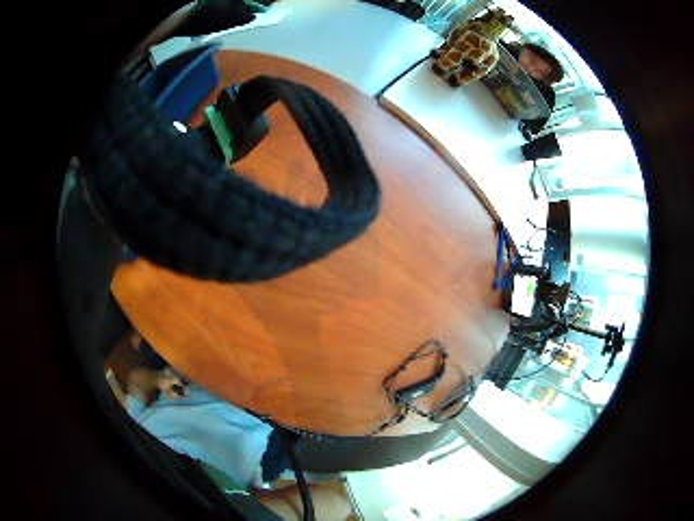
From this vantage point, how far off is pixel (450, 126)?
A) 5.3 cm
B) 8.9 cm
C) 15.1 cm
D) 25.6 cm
D) 25.6 cm

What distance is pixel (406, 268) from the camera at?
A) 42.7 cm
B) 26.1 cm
B) 26.1 cm

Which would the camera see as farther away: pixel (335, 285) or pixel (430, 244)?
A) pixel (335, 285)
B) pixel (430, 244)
B) pixel (430, 244)

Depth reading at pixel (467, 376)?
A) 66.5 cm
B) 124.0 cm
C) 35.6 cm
C) 35.6 cm

